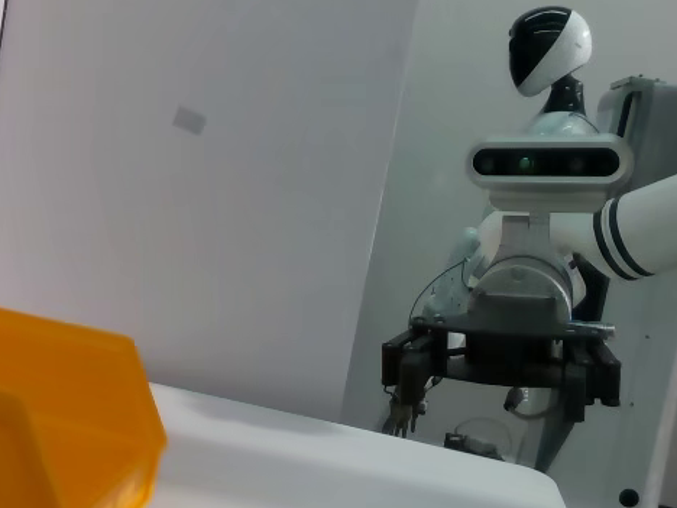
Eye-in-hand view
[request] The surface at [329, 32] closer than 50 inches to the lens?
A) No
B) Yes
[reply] B)
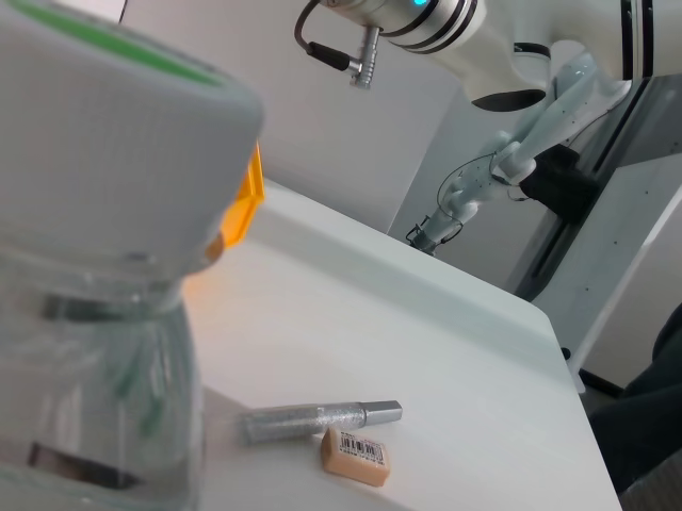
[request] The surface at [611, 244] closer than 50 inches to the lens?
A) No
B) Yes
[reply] A)
